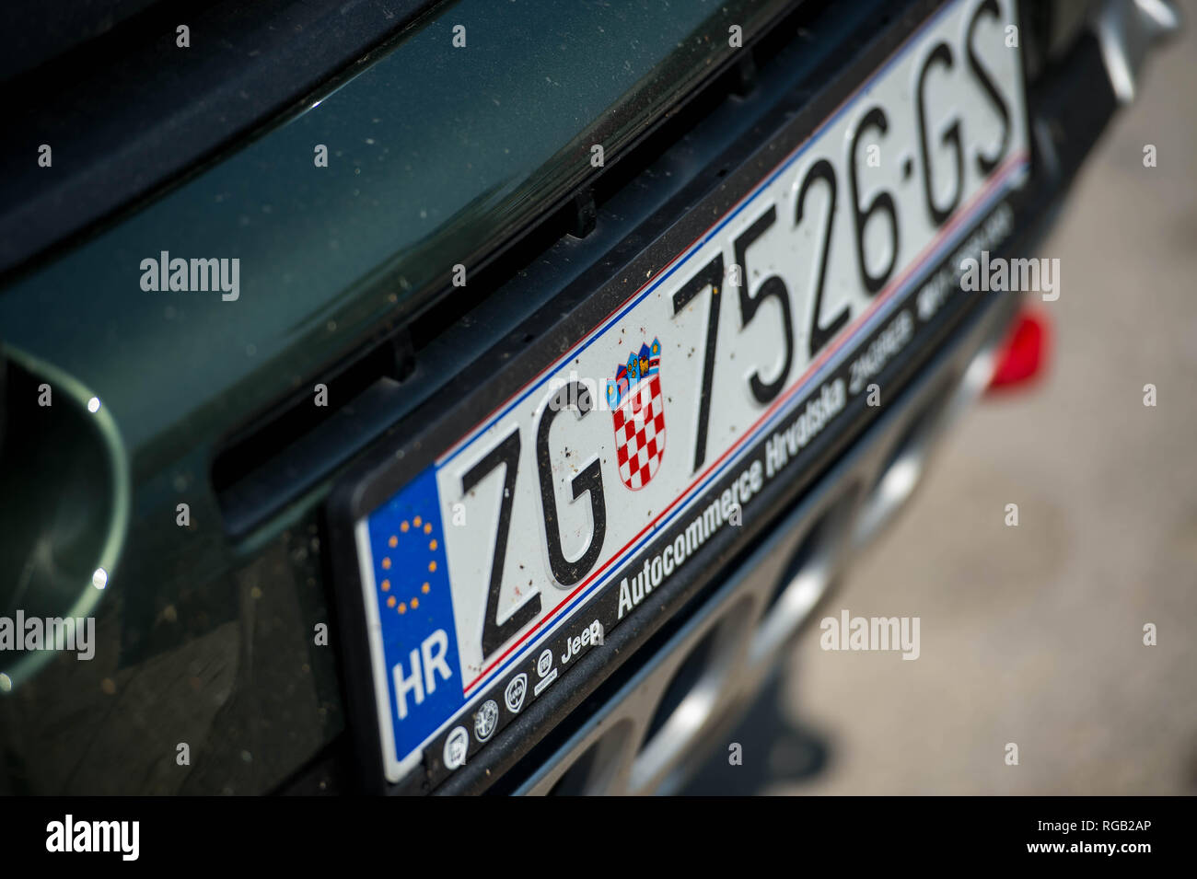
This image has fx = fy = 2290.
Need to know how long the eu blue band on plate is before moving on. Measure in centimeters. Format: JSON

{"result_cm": 9.9}

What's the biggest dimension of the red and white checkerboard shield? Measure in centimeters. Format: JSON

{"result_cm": 4.9}

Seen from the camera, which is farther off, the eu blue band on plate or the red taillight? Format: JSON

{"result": "red taillight"}

